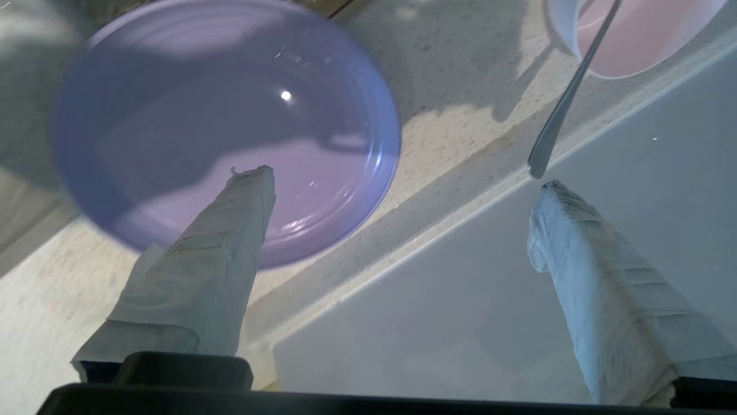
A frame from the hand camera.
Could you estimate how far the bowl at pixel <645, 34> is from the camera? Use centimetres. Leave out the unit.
25.5
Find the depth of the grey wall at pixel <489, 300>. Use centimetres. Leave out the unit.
28.4
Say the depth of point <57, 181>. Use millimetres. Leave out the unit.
226
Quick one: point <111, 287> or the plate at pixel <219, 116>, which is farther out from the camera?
point <111, 287>
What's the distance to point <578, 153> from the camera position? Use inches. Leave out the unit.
11.9
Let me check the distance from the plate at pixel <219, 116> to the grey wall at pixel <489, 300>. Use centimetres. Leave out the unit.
23.1
